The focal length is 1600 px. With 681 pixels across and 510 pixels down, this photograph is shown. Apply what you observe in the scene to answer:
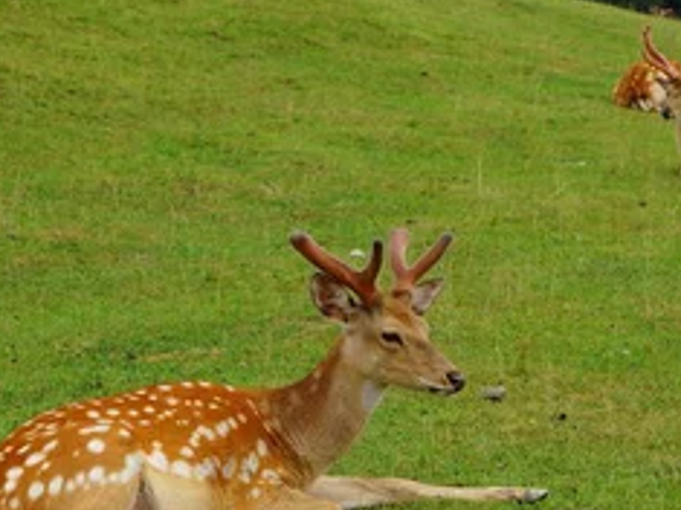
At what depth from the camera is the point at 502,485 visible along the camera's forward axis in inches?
272

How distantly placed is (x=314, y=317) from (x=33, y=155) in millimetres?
6174

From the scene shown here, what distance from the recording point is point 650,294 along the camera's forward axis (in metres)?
10.8

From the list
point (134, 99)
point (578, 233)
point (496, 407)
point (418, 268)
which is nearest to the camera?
point (418, 268)

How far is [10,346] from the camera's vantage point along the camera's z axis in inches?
379

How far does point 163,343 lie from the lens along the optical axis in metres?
9.61

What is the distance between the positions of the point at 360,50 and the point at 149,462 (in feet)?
52.5

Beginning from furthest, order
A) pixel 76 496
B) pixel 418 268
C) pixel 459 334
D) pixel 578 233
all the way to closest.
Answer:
1. pixel 578 233
2. pixel 459 334
3. pixel 418 268
4. pixel 76 496

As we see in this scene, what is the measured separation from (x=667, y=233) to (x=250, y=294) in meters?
3.87

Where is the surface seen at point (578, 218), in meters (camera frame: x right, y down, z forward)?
(2.01, -0.31, 13.56)

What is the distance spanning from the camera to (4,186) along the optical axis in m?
14.3

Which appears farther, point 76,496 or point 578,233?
point 578,233

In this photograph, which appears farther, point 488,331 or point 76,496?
point 488,331

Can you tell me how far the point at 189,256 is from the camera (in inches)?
479

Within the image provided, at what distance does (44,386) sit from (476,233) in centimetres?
523

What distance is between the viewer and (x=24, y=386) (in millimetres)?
8641

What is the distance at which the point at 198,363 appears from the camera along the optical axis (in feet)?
29.9

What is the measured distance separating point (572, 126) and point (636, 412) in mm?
10682

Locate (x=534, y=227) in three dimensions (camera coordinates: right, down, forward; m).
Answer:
(1.60, -0.23, 13.21)

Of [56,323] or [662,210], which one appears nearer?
[56,323]

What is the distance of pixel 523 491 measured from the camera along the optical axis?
6.60 meters

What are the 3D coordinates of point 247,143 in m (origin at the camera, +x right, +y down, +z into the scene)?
(-0.96, -1.15, 16.47)

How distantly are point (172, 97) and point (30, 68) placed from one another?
170cm
